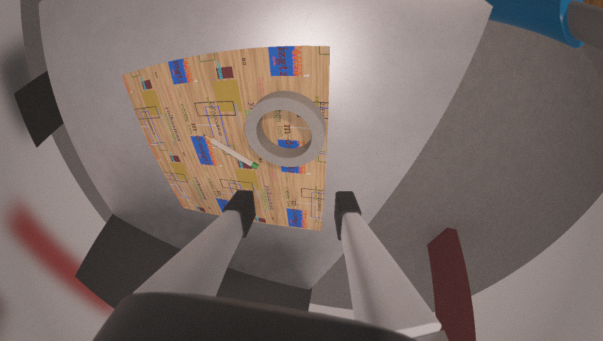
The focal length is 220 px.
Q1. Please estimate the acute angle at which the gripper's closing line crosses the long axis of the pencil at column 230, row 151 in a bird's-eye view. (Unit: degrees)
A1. 35 degrees

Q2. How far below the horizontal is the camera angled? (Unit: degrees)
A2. 47 degrees

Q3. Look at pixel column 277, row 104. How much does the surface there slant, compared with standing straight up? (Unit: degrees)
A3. 90 degrees

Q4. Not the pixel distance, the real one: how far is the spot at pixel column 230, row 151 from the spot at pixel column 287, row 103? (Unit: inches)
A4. 5.6 inches

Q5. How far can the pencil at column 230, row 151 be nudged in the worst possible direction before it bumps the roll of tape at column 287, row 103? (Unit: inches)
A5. 1.4 inches

